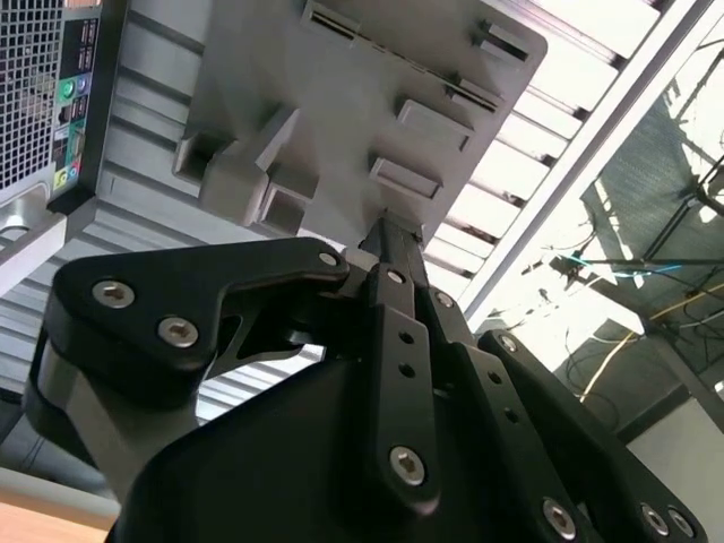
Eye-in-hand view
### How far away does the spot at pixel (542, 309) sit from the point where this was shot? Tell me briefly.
1421 millimeters or so.

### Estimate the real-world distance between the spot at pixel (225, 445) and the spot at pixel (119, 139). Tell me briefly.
Estimated: 362 millimeters.

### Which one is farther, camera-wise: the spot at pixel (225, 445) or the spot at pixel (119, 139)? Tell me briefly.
It's the spot at pixel (119, 139).

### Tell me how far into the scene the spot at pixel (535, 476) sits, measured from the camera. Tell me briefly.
Around 73 millimeters.

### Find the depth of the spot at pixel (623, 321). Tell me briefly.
1363 millimeters, roughly.

